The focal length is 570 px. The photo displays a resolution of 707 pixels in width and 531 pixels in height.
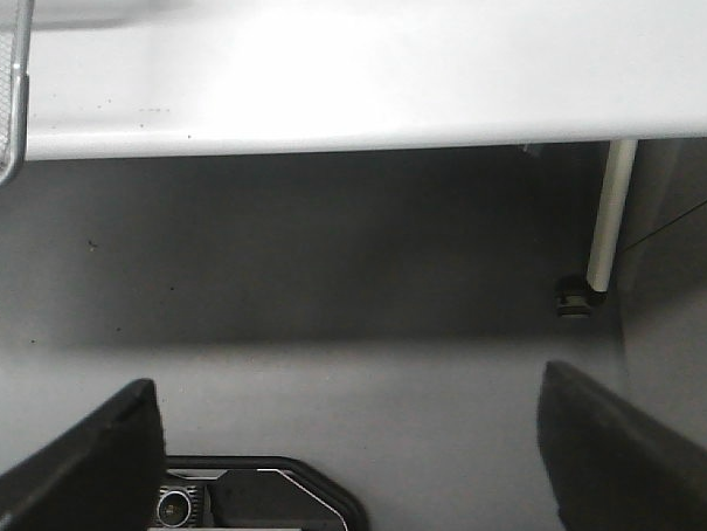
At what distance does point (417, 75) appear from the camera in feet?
1.251

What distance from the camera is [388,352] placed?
1059mm

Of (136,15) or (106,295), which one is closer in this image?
(136,15)

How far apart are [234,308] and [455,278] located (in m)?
0.421

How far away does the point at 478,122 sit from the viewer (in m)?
0.370

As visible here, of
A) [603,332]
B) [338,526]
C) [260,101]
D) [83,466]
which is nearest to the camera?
[83,466]

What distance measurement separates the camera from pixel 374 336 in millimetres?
1065

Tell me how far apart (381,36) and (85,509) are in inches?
14.37

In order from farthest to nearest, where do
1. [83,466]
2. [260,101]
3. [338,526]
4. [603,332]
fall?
[603,332], [338,526], [260,101], [83,466]

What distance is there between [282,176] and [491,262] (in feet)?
1.445

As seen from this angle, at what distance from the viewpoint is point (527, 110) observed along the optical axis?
37.1 cm

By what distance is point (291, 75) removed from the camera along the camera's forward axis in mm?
385

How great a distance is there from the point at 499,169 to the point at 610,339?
38.2 centimetres

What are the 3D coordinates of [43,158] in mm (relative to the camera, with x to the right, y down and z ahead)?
(-206, -71, 383)

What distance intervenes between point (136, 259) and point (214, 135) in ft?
2.576

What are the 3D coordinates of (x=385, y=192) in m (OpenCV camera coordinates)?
(0.062, -0.144, 1.122)

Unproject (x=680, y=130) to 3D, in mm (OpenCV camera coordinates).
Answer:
(209, -86, 369)

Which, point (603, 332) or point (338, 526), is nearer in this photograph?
point (338, 526)

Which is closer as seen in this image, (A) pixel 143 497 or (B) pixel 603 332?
(A) pixel 143 497

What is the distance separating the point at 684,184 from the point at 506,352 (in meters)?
0.415

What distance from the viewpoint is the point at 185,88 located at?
38.5cm

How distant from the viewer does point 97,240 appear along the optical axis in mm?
1097

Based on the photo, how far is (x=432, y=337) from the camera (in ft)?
3.495
